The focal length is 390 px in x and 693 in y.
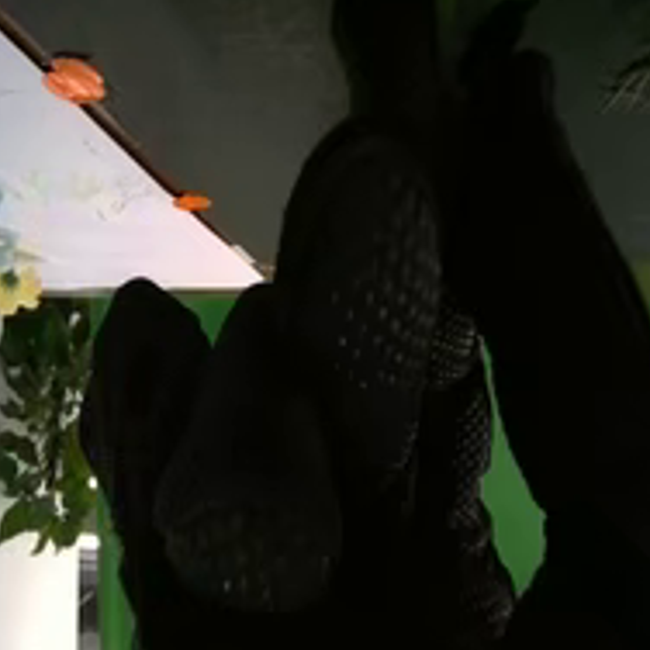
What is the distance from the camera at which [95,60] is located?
0.368ft

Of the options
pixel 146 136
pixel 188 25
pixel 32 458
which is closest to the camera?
pixel 188 25

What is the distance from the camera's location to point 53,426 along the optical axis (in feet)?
8.46

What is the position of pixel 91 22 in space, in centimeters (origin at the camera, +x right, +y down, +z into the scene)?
(-6.1, -4.4, 10.0)

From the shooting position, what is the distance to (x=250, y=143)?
147 mm

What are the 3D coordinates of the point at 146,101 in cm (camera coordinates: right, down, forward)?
(-5.9, -4.1, 12.8)

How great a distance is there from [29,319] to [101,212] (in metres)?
2.85

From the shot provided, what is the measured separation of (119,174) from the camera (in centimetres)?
17.7

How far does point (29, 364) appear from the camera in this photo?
245.8 centimetres

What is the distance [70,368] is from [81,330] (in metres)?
0.16

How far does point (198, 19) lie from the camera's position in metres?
0.10

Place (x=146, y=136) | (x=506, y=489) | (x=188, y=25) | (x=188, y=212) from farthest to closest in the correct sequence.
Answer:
1. (x=506, y=489)
2. (x=188, y=212)
3. (x=146, y=136)
4. (x=188, y=25)

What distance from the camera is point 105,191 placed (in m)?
0.19

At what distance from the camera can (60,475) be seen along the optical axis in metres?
2.60

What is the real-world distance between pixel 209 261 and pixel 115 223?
81mm

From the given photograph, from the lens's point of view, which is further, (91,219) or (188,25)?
(91,219)

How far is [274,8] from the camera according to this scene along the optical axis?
93mm

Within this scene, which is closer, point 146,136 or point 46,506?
point 146,136

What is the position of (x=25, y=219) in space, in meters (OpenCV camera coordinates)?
(-0.177, -0.035, 0.228)

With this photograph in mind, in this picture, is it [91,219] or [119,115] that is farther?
[91,219]

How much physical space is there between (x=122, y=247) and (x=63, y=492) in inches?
114.85

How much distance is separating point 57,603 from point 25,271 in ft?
11.74

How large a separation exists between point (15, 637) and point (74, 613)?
0.56 metres
